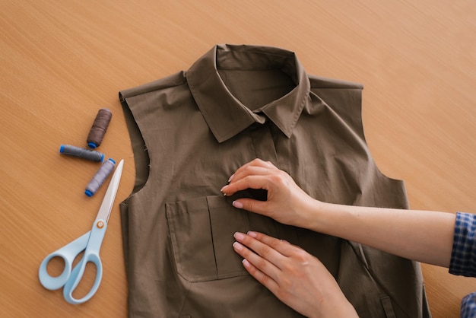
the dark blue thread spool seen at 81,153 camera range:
98.9 cm
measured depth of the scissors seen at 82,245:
95.9 cm
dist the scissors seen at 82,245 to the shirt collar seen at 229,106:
29.2 cm
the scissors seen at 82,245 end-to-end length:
21.1 cm
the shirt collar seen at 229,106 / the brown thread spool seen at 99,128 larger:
the shirt collar
